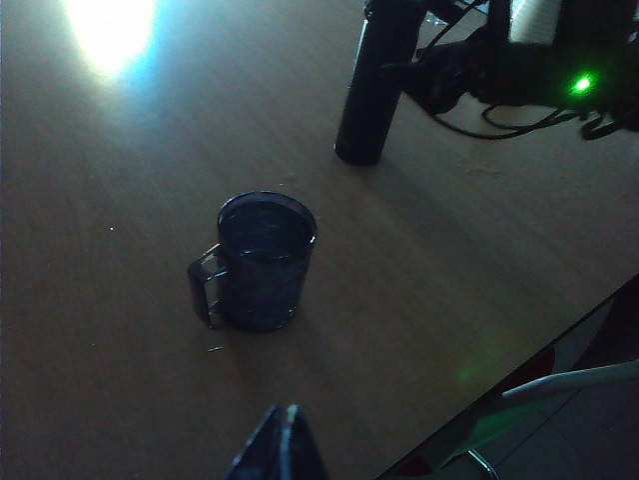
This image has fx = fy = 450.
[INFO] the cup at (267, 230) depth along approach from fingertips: 27.1 cm
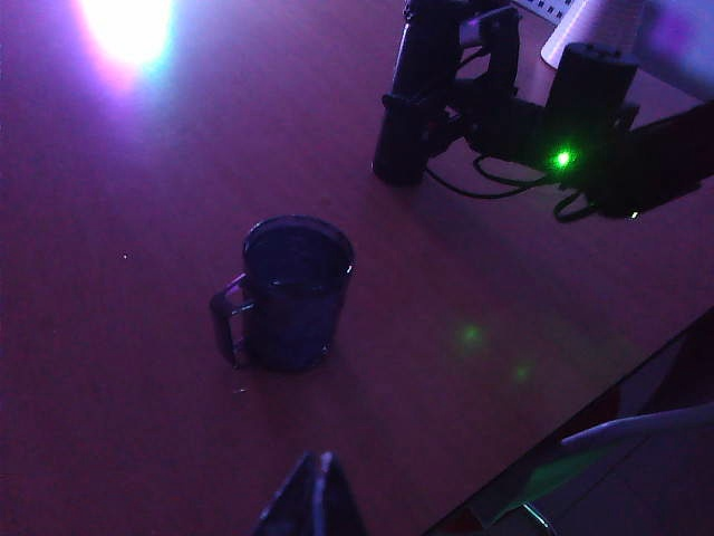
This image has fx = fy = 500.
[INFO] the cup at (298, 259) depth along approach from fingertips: 27.1 cm
